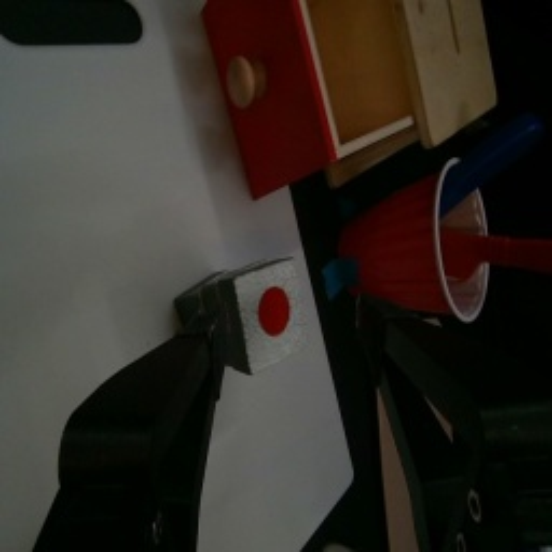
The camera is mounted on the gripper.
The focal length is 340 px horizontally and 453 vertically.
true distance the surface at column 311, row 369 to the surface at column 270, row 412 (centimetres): 5.1
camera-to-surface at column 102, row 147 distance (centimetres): 20.6
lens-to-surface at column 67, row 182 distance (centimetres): 19.4
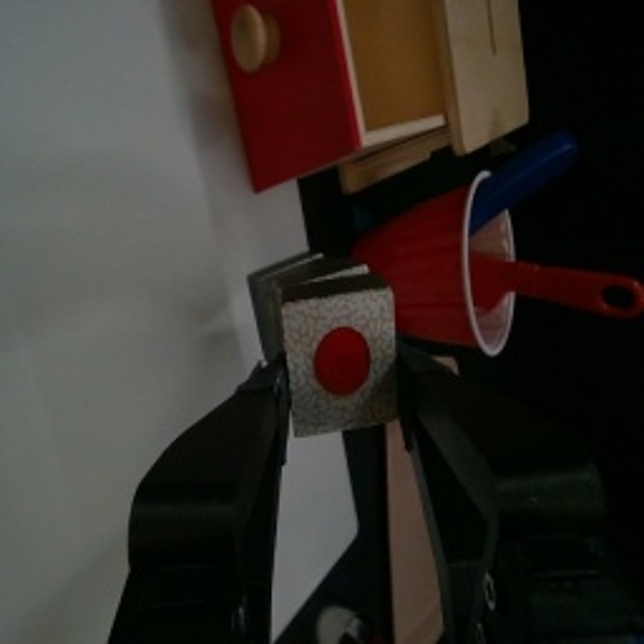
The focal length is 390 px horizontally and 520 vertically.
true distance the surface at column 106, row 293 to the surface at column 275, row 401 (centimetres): 13.3
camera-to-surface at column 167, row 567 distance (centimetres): 7.0
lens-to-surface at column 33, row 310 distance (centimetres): 17.5
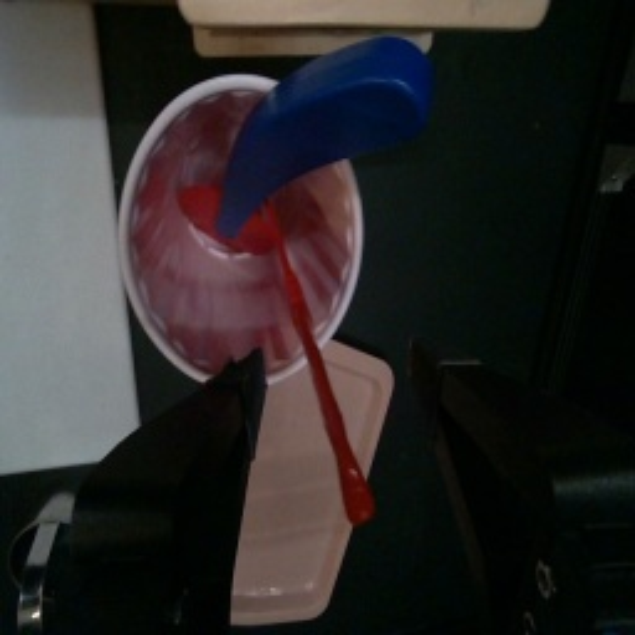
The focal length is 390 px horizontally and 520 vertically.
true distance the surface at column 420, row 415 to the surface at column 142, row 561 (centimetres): 30.5
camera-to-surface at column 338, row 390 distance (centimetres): 31.8
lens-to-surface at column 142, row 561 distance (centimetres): 7.0
